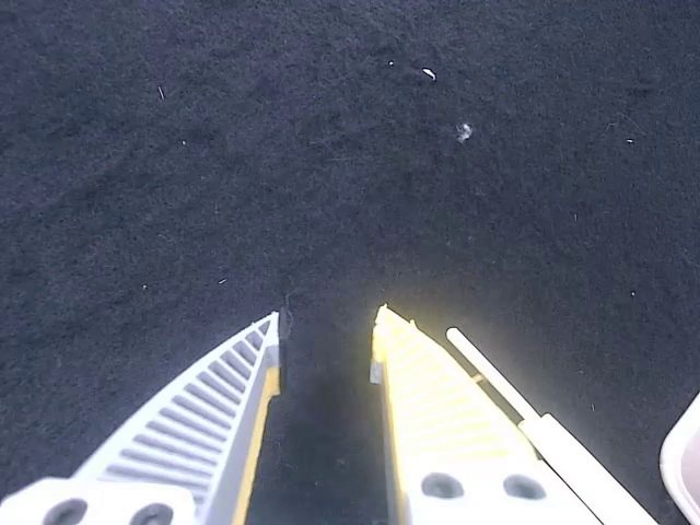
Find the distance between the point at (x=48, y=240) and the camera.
Roughly 17.0cm.
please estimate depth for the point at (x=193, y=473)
8.0cm or so.
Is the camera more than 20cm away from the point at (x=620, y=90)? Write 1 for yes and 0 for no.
1
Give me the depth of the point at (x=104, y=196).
The point at (x=104, y=196) sits about 17.9cm away.
